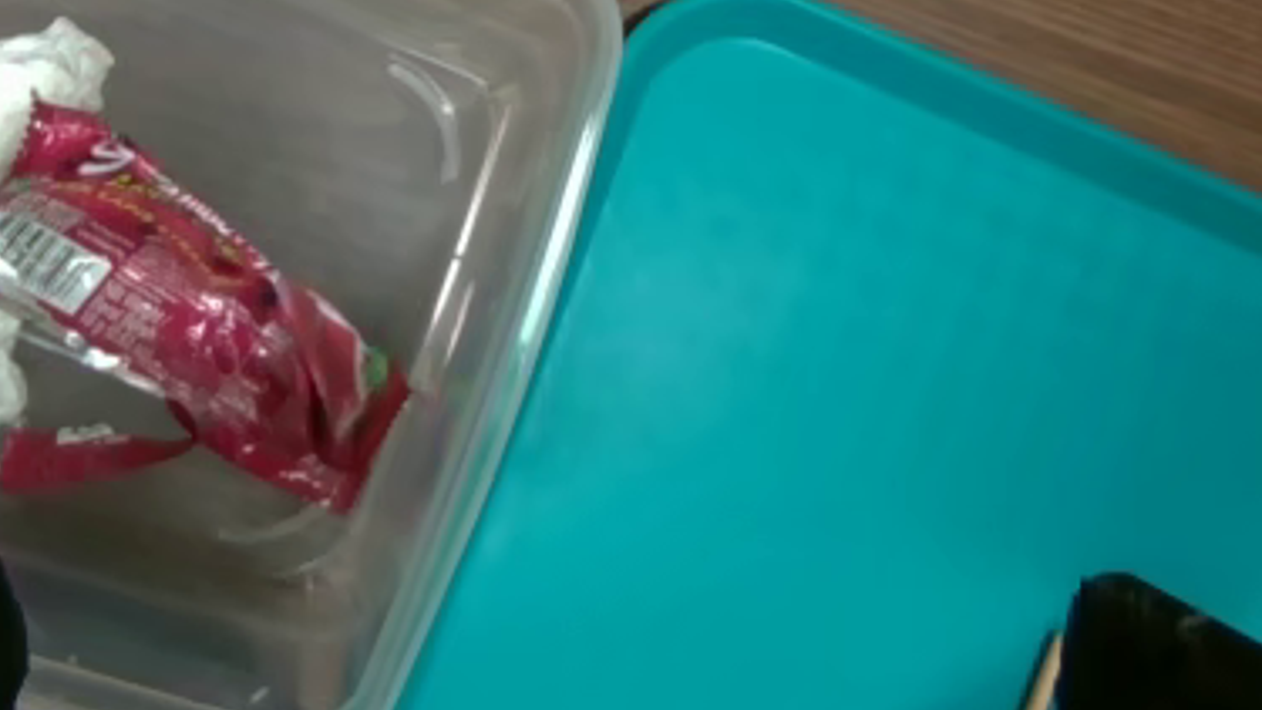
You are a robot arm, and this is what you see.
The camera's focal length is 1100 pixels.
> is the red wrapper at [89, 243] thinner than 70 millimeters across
yes
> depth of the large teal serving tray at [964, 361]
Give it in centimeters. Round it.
36
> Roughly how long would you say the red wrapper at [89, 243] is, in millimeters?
120
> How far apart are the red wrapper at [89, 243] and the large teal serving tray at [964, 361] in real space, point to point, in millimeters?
267
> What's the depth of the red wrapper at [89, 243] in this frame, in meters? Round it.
0.25
